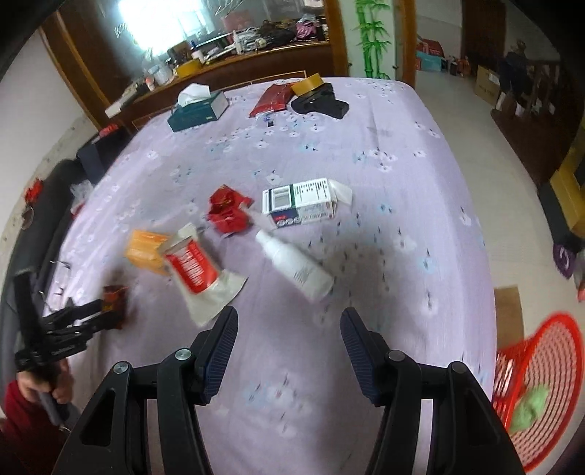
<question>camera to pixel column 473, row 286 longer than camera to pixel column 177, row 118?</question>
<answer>No</answer>
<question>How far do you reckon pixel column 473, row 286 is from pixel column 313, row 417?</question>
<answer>20.4 cm</answer>
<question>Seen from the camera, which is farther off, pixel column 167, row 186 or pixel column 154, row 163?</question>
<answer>Pixel column 154, row 163</answer>
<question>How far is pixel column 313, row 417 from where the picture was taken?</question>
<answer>15.9 cm</answer>
